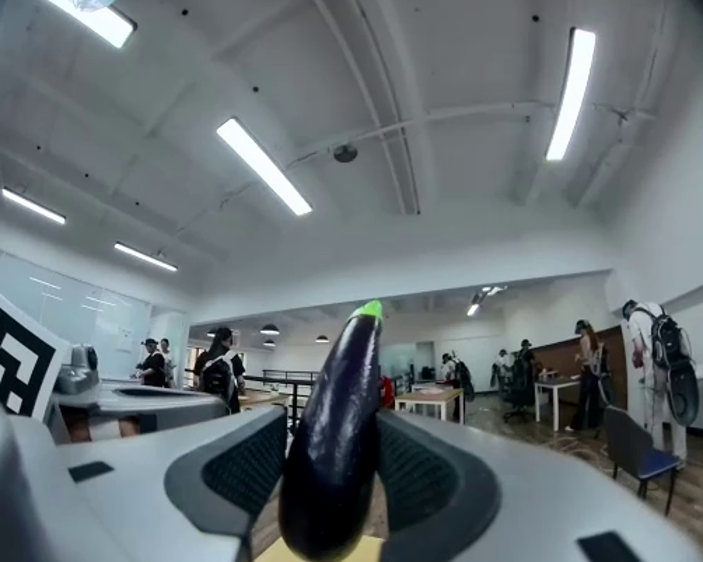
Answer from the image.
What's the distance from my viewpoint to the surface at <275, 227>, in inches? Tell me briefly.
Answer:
Along the camera's viewing axis, the surface at <275, 227> is 152.4 in out.
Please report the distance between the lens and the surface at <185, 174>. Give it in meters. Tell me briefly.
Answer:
The distance from the camera to the surface at <185, 174> is 2.513 m.
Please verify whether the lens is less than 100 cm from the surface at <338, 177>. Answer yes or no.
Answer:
no
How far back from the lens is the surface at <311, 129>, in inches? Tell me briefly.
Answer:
Looking through the camera, the surface at <311, 129> is about 86.8 in away.
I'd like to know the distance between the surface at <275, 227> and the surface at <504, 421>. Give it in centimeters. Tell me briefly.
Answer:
Straight-line distance, the surface at <275, 227> to the surface at <504, 421>: 597.4 cm.
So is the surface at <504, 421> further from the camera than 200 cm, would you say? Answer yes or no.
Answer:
yes
